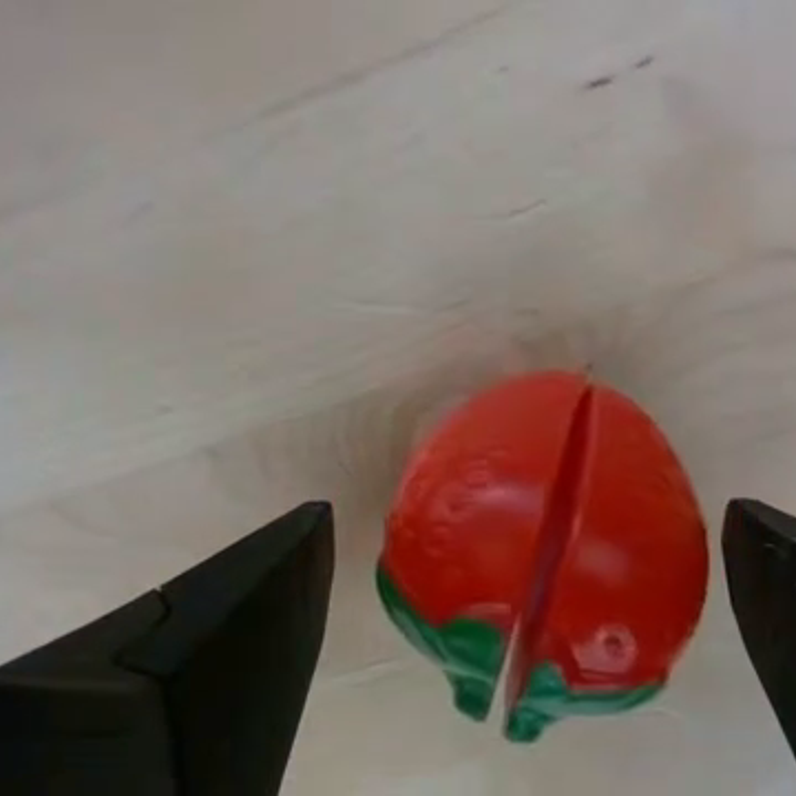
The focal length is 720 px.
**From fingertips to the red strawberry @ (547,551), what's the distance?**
roughly 2.2 cm

